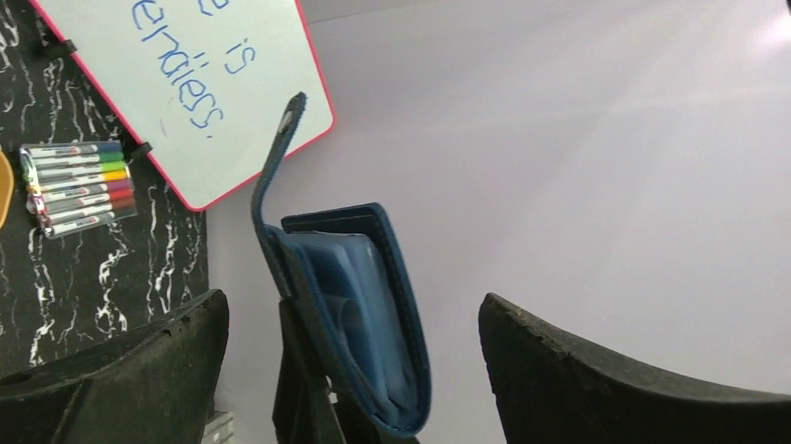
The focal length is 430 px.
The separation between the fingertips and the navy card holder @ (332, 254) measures 2 cm.
